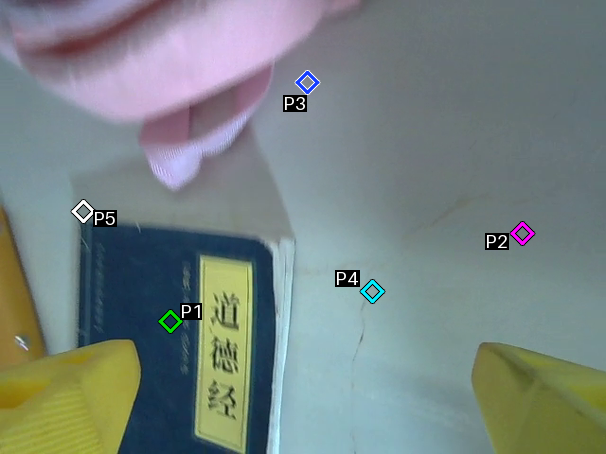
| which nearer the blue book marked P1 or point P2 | Point P2. |
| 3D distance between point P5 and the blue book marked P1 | 9 centimeters. |
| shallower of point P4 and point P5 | Point P4. |
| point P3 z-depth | 17 centimeters. |
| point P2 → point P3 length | 11 centimeters. |
